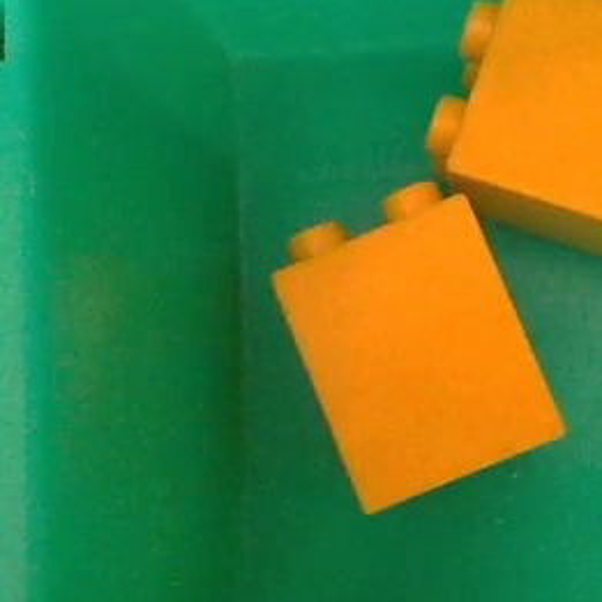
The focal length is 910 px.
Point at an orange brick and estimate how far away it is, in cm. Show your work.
Location: (414, 347)
Edge pixels: (365, 235), (466, 473)
Span in the image = sqrt((466 - 365)**2 + (473 - 235)**2) = 259 px
Physical span ~ 3.8 cm
Depth = focal length * physical span / span in the image = 910 * 3.8 / 259 = 13.4 cm
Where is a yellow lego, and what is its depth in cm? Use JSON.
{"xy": [587, 139], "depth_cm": 13.2}
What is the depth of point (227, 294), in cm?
15.8
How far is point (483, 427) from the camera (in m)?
0.131
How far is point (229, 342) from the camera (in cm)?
15.9
